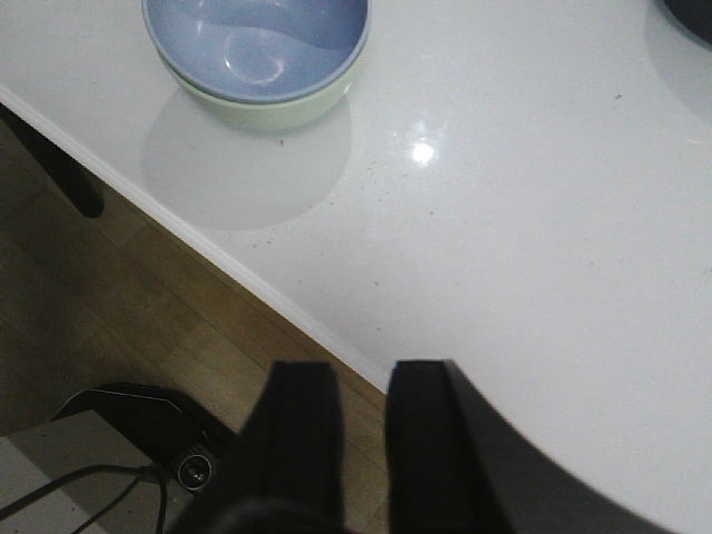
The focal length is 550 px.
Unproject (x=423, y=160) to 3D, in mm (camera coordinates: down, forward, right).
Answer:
(-63, 370, 48)

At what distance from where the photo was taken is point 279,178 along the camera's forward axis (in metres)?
0.363

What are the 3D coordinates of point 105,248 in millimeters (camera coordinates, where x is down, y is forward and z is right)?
(-12, 1184, -531)

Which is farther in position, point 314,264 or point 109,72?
point 109,72

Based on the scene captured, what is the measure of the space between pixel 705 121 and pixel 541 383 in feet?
0.742

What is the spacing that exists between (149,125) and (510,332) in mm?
274

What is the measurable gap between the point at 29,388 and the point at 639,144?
112.7 centimetres

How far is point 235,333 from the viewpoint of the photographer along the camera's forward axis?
1.117 meters

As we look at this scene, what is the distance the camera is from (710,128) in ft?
1.254

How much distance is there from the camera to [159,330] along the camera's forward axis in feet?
3.667

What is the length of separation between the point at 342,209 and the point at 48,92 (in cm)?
22.5

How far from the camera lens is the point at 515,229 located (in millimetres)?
352

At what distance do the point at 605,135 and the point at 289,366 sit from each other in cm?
34.8

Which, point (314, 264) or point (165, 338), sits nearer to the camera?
point (314, 264)

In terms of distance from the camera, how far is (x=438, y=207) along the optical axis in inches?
14.04

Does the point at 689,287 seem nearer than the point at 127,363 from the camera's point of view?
Yes

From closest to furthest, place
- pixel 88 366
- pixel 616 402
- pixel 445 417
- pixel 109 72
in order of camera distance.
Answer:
pixel 445 417
pixel 616 402
pixel 109 72
pixel 88 366

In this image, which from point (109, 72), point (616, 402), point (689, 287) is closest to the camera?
point (616, 402)

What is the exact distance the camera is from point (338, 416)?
0.101 meters

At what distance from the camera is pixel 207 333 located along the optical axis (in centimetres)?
111.7

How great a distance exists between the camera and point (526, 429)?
0.306 meters

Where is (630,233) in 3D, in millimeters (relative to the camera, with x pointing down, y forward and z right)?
(-13, 351, 177)

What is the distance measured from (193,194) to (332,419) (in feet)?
0.958
